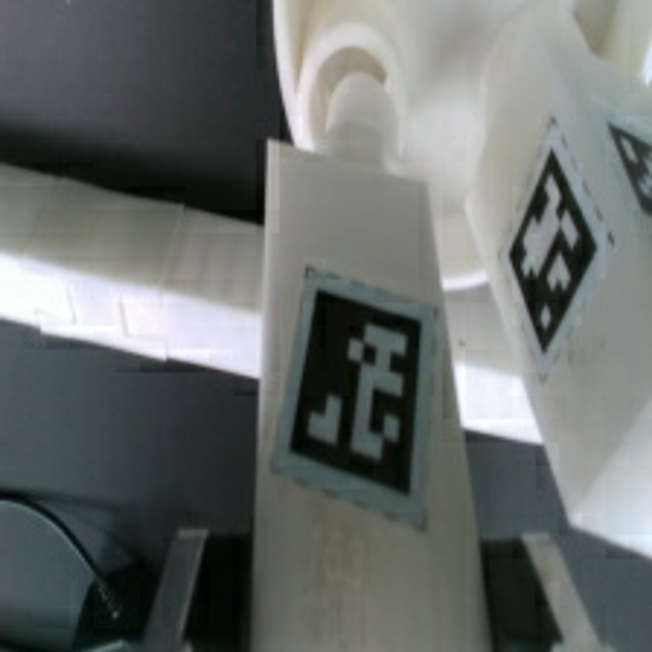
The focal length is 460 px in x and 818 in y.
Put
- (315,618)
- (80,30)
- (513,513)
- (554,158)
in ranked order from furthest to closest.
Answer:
(513,513)
(80,30)
(554,158)
(315,618)

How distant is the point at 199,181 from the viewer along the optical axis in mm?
183

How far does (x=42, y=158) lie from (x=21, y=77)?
0.020 m

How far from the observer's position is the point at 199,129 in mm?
174

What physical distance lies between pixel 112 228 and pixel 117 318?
0.80 inches

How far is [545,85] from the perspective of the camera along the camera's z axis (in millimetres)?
118

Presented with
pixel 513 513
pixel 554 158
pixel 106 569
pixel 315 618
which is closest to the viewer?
pixel 315 618

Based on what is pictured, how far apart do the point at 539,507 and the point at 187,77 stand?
0.696 feet

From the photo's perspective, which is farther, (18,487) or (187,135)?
(18,487)

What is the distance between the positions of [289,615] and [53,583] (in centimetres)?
32.3

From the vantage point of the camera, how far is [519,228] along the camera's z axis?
117 millimetres

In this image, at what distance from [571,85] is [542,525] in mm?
181

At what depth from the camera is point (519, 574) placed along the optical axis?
75mm

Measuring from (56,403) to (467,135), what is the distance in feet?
0.716

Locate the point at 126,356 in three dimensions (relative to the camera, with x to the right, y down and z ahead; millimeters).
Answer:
(-100, 10, 226)

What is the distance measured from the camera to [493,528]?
0.259 m

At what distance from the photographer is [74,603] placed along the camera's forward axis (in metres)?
0.327

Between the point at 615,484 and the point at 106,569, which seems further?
the point at 106,569

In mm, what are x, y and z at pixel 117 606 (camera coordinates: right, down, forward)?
(-131, 99, 285)

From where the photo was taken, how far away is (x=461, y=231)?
0.155m

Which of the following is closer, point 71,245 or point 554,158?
point 554,158

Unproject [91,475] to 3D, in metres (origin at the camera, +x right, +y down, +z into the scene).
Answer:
(-0.138, 0.050, 0.266)

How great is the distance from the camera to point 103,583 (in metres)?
0.287
